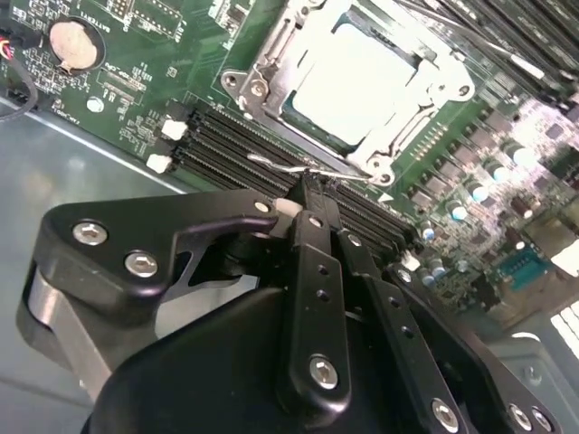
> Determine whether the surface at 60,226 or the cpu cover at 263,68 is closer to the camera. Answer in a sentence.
Between the surface at 60,226 and the cpu cover at 263,68, the one closer to the camera is the surface at 60,226.
